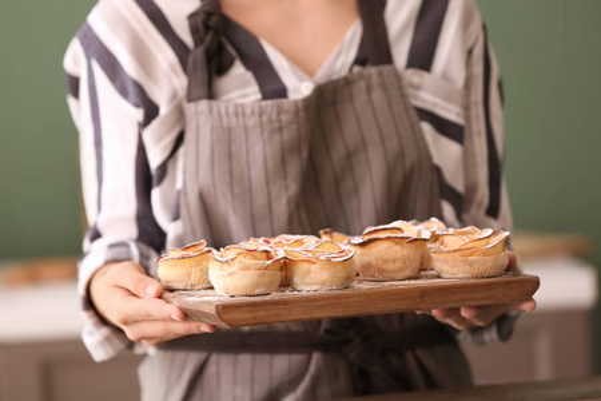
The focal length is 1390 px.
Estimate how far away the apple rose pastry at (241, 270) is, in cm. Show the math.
Opposite edges: (207, 271), (283, 271)
Actual span ≈ 6.9 cm
Span in the image = 283 − 207 = 76 px
Depth = focal length × actual span / span in the image = 1390 × 6.9 / 76 = 126.2 cm
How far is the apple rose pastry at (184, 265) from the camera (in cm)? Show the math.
Opposite edges: (156, 265), (208, 265)
Actual span ≈ 5.1 cm
Span in the image = 208 − 156 = 52 px
Depth = focal length × actual span / span in the image = 1390 × 5.1 / 52 = 136.3 cm
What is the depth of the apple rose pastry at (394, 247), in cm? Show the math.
Opposite edges: (348, 244), (427, 244)
Actual span ≈ 7.6 cm
Span in the image = 427 − 348 = 79 px
Depth = focal length × actual span / span in the image = 1390 × 7.6 / 79 = 133.7 cm
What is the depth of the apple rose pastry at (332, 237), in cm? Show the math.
Opposite edges: (319, 232), (348, 239)
Actual span ≈ 3.1 cm
Span in the image = √((348 − 319)² + (239 − 232)²) = 30 px
Depth = focal length × actual span / span in the image = 1390 × 3.1 / 30 = 143.6 cm
